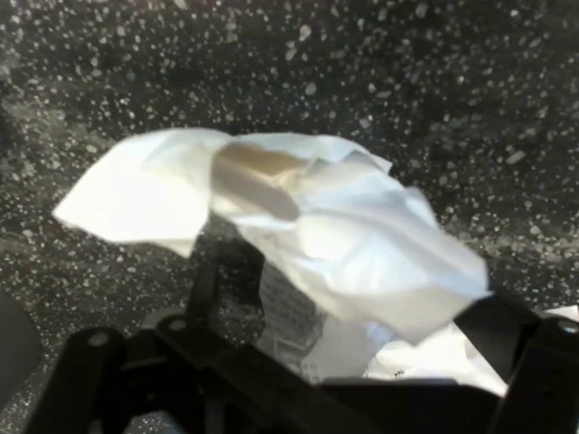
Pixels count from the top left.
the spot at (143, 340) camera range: 112 mm
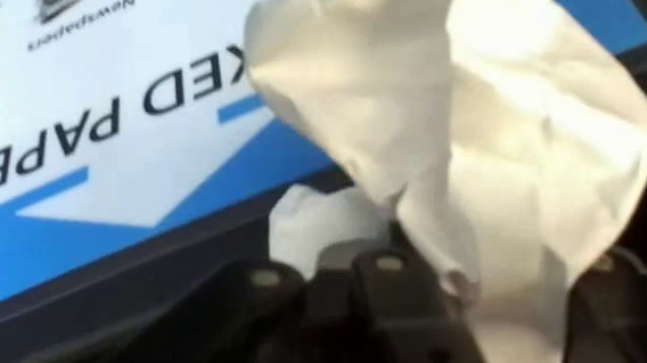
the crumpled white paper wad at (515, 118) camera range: 138 mm
